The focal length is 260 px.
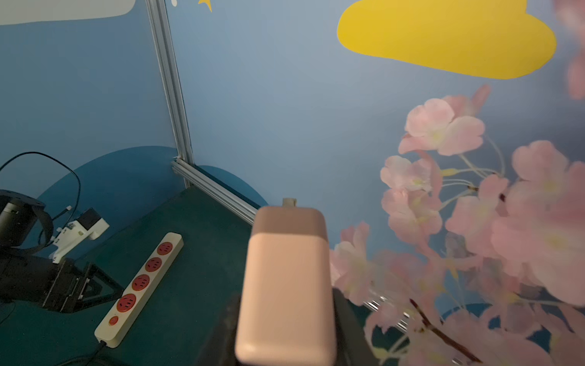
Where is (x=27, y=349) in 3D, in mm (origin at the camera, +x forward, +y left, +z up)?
(500, 545, -318)

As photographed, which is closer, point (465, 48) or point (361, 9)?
point (465, 48)

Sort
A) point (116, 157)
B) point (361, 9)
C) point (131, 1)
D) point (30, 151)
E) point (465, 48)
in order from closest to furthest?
point (465, 48)
point (361, 9)
point (30, 151)
point (131, 1)
point (116, 157)

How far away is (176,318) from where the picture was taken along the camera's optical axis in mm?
570

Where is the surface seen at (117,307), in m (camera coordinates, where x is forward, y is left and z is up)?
(0.551, 0.388, -0.255)

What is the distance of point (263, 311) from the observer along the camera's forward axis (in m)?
0.070

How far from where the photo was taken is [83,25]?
0.529m

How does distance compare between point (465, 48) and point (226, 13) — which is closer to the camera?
point (465, 48)

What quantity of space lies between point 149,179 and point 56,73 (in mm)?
357

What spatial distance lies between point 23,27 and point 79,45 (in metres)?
0.094

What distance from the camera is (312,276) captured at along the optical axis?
0.077m

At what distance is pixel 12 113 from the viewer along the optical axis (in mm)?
485

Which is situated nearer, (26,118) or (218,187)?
(26,118)

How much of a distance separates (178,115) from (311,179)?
49.8 cm

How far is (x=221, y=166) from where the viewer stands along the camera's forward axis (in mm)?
768

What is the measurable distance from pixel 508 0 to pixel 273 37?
0.332m

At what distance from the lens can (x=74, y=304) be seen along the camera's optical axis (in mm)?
366

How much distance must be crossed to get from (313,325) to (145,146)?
0.835 meters

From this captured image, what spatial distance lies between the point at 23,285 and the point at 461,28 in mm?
642

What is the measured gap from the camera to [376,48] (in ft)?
1.231

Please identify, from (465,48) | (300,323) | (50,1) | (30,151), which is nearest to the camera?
(300,323)

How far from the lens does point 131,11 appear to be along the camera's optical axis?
595 mm

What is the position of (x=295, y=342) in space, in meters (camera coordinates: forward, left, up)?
(0.067, 0.000, -0.037)
